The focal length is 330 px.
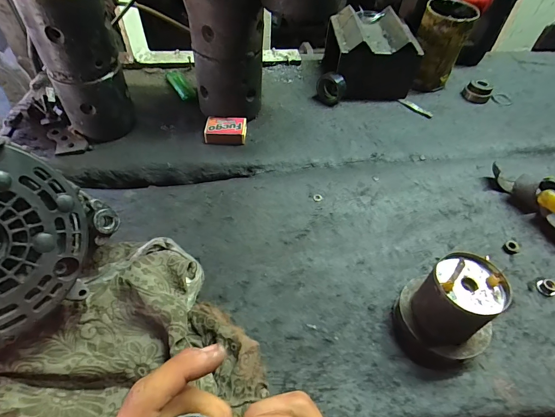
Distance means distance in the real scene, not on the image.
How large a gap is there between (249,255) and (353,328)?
0.400 ft

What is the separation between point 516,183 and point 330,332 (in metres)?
0.284

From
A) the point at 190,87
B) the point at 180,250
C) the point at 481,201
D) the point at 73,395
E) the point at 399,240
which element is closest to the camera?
the point at 73,395

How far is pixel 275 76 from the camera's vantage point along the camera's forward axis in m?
0.547

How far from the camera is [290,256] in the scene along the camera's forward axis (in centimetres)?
34.2

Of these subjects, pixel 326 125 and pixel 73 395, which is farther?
pixel 326 125

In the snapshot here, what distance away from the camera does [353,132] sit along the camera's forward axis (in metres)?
0.459

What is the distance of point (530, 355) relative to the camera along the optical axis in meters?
0.281

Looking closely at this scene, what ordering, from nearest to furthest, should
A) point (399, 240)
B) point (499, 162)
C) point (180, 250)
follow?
1. point (180, 250)
2. point (399, 240)
3. point (499, 162)

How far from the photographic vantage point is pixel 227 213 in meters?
0.370

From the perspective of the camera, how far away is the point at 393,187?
0.396 m

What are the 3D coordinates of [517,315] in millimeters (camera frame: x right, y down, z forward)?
(220, 98, 306)

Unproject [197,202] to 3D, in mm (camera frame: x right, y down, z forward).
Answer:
(-92, -7, 377)

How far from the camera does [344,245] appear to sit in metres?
0.352

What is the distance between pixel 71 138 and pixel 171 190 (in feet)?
0.513

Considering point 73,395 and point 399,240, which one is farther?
point 399,240

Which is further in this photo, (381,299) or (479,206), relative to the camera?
(479,206)

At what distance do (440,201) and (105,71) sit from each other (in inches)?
16.27

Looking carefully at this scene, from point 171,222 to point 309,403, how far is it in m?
0.229

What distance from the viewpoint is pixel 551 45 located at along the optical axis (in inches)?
25.93

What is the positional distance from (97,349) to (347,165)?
32.8cm

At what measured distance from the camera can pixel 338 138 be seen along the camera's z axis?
0.451 metres

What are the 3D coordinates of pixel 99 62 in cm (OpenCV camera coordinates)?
(-19.5, -16.0, 35.3)
